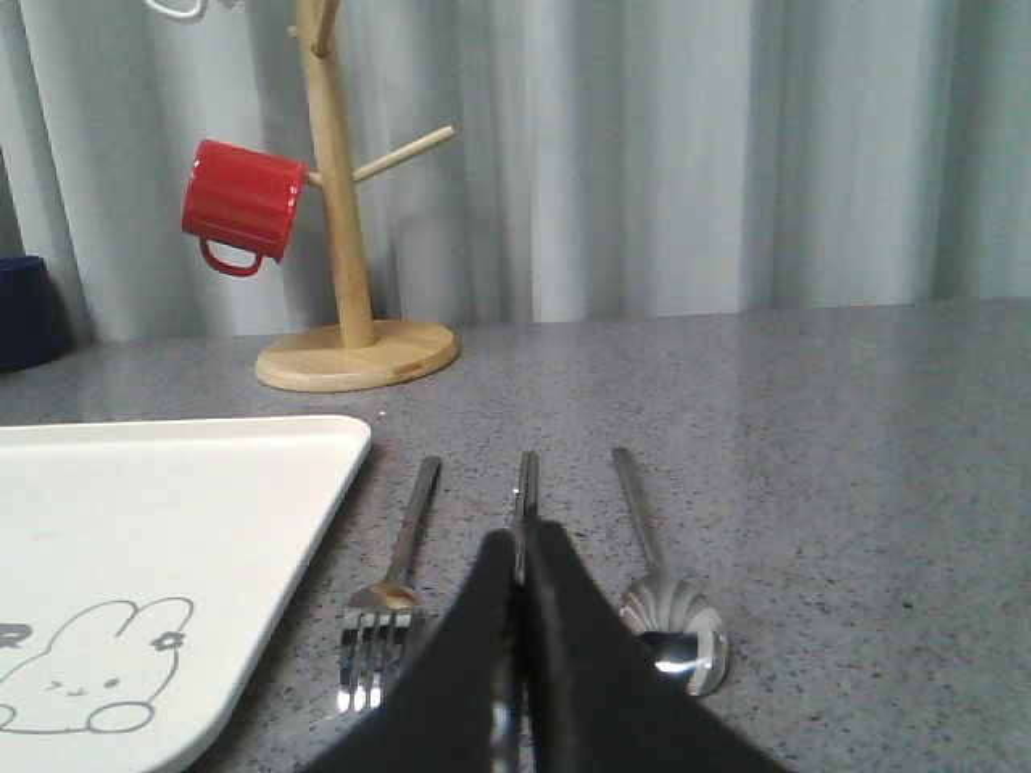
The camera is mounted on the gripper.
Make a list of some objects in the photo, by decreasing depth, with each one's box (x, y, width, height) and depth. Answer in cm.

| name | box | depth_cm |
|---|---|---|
| gray curtain | [0, 0, 1031, 340] | 64.3 |
| wooden mug rack | [255, 0, 203, 391] | 58.1 |
| red mug | [182, 140, 124, 137] | 51.3 |
| white tray | [0, 415, 371, 358] | 33.5 |
| metal fork | [338, 456, 103, 257] | 27.0 |
| metal spoon | [612, 448, 118, 248] | 26.2 |

